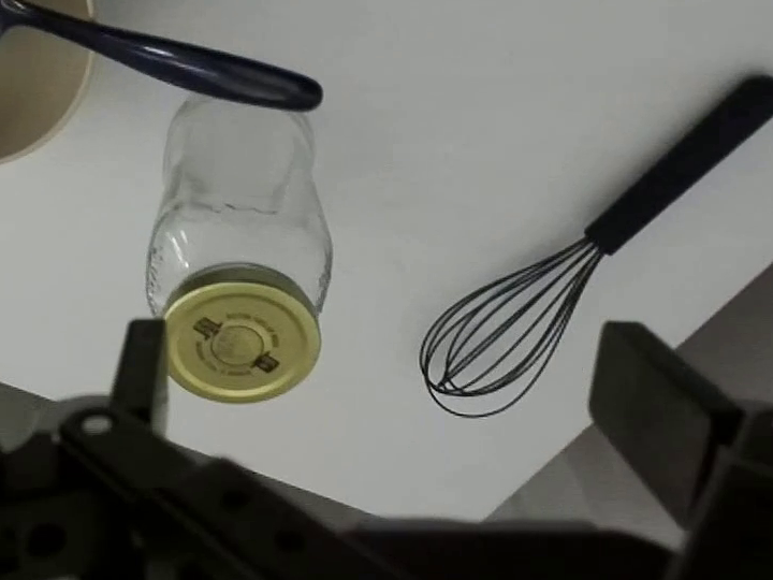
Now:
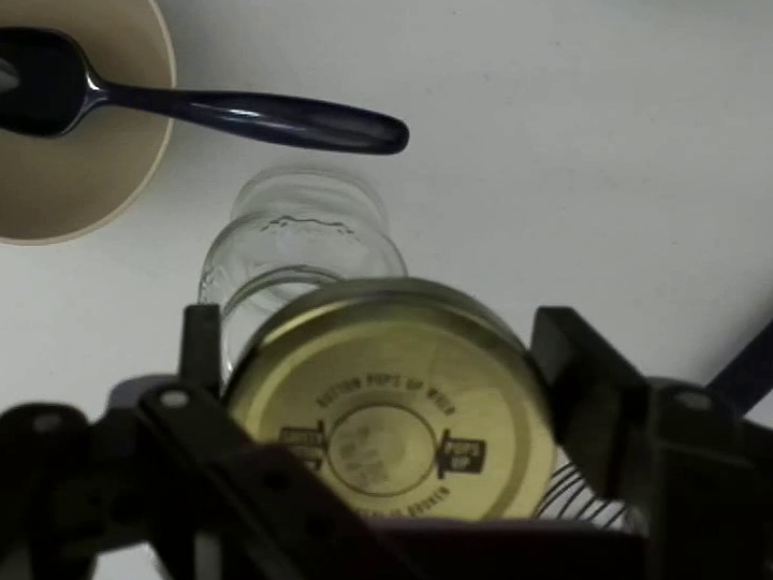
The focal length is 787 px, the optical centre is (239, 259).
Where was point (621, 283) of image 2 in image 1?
[519, 146]
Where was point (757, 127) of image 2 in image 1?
[652, 0]
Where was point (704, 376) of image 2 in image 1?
[585, 218]
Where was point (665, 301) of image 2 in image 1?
[557, 160]
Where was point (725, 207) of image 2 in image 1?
[616, 76]
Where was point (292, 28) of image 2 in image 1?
out of view
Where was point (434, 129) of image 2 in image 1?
[350, 14]
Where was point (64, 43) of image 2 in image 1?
out of view
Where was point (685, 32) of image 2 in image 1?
out of view
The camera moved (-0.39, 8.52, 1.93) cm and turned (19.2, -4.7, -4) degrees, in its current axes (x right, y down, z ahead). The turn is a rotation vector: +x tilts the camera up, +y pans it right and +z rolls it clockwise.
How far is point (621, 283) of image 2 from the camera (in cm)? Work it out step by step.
Match in image 1: (519, 146)
Lens distortion: small
With the camera's turn undone = (519, 146) rotated by (-19.2, 4.7, 4) degrees = (597, 436)
Disparity in y = 436 - 283 = 153 px
Pixels from centre = 436 - 259 = 177 px
Depth = (focal length * move down - pixels from centre * move ahead) / disparity = (787 * 8.52 - 177 * 1.93) / 153 = (6705.24 - 341.61) / 153 = 6363.63 / 153 = 41.6 cm
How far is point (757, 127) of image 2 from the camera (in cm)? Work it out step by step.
Match in image 1: (652, 0)
Lens distortion: small
With the camera's turn undone = (652, 0) rotated by (-19.2, 4.7, 4) degrees = (725, 298)
Disparity in y = 298 - 127 = 171 px
Pixels from centre = 298 - 259 = 39 px
Depth = (focal length * move down - pixels from centre * move ahead) / disparity = (787 * 8.52 - 39 * 1.93) / 171 = (6705.24 - 75.27) / 171 = 6629.97 / 171 = 38.8 cm
